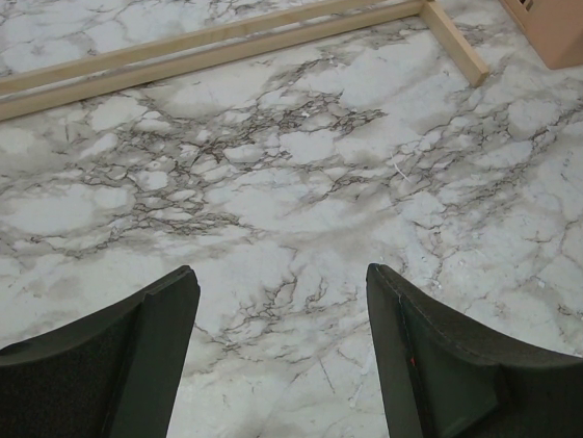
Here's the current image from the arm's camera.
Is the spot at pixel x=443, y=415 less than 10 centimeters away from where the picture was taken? Yes
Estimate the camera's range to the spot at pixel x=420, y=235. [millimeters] The camera is 390 millimeters from the spot at pixel x=420, y=235.
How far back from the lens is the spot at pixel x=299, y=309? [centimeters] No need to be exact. Roughly 35 centimeters from the viewpoint.
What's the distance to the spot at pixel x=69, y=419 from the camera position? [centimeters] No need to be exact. It's roughly 7 centimeters from the lens.
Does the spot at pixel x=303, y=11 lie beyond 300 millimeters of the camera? Yes
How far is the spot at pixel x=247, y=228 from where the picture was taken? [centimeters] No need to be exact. 39 centimeters.
